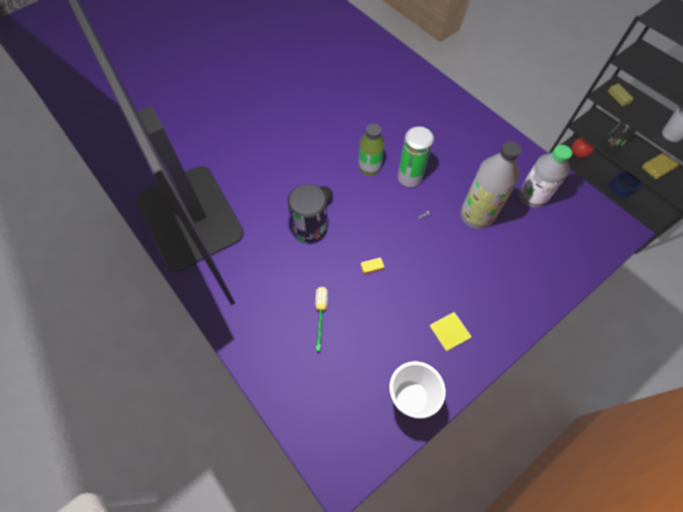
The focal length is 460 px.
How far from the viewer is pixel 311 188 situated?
0.86 meters

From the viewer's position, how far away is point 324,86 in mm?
1128

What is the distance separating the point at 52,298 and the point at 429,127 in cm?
164.0

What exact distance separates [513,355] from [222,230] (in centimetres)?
60.8

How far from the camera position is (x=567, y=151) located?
2.823ft

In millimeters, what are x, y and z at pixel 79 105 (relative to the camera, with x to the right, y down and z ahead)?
(-648, -374, 1099)

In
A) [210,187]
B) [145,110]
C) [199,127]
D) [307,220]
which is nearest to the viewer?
[145,110]

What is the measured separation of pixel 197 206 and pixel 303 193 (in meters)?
0.22

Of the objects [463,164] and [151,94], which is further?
[151,94]

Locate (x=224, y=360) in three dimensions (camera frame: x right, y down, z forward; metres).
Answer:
(-0.214, 0.190, 0.823)

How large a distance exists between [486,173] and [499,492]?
1.19m

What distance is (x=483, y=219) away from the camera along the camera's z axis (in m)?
0.92

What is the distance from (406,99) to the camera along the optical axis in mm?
1110

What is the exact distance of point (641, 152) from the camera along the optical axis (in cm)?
176.2

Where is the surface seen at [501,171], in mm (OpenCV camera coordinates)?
(275, -146, 804)

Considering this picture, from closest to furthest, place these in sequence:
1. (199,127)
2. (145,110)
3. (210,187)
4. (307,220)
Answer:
(145,110), (307,220), (210,187), (199,127)

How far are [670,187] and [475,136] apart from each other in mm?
1073

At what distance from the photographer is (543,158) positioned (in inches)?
35.16

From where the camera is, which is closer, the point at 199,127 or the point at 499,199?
the point at 499,199

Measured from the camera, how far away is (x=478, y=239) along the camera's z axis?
3.083 feet

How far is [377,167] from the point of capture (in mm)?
987

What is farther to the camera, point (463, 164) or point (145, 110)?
point (463, 164)

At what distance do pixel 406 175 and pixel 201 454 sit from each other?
1215 millimetres
